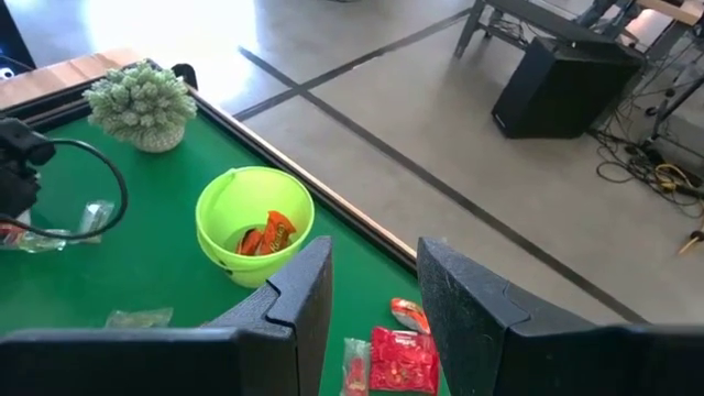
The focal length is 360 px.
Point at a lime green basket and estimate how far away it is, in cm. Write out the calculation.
Pixel: (253, 190)
Endpoints: (211, 259), (293, 177)
Size in the image = √((293 − 211)² + (259 − 177)²) = 116 px
Physical size ≈ 15.3 cm
Distance = focal length × physical size ÷ size in the image = 360 × 15.3 ÷ 116 = 47.5 cm
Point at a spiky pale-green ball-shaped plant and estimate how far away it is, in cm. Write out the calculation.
Pixel: (143, 103)
Endpoints: (131, 67), (147, 133)
Size in the image = √((147 − 131)² + (133 − 67)²) = 68 px
Physical size ≈ 10.6 cm
Distance = focal length × physical size ÷ size in the image = 360 × 10.6 ÷ 68 = 56.1 cm
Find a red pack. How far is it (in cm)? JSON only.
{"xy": [404, 352], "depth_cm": 47.7}
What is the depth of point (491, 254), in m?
1.70
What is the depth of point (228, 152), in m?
0.67
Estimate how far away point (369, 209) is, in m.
1.74
